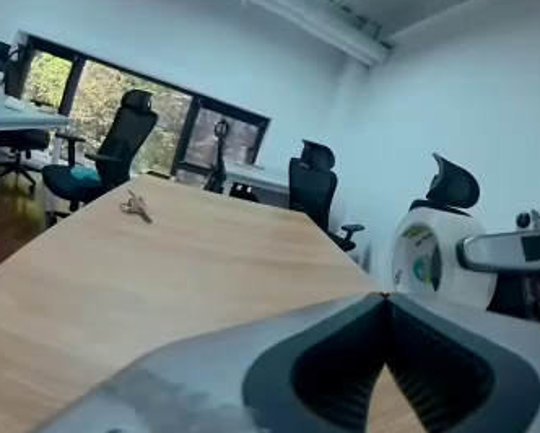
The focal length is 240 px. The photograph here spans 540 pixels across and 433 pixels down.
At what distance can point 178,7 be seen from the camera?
235.5 cm

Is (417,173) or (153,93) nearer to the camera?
(417,173)

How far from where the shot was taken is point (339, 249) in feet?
2.834

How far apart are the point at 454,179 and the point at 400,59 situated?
6.133ft

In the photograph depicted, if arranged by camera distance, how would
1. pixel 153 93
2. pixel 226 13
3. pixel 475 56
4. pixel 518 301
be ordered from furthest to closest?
pixel 153 93 > pixel 226 13 > pixel 475 56 > pixel 518 301

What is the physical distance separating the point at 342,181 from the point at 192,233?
2.125m

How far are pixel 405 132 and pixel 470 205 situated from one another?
1146 mm

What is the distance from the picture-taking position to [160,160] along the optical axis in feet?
10.124

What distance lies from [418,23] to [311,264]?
2254 mm

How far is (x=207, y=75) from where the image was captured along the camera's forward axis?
2685 millimetres

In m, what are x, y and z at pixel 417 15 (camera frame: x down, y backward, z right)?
(-1.836, -1.469, 1.187)

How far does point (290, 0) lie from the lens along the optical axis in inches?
72.97

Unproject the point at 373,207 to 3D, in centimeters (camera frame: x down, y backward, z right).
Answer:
(-5.6, -196.5, 85.4)

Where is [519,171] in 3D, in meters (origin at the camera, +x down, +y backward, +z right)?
(-0.165, -0.753, 1.166)

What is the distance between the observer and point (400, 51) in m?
1.799

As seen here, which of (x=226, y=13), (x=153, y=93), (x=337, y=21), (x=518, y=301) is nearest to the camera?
(x=518, y=301)

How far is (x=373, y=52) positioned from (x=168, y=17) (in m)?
2.387

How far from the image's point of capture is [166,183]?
108.9cm

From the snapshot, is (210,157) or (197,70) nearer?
(197,70)

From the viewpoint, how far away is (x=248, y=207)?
3.666 ft

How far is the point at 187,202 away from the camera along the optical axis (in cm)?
94.4

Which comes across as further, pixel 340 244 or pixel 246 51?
pixel 246 51

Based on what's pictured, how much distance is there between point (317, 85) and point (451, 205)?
8.746 ft
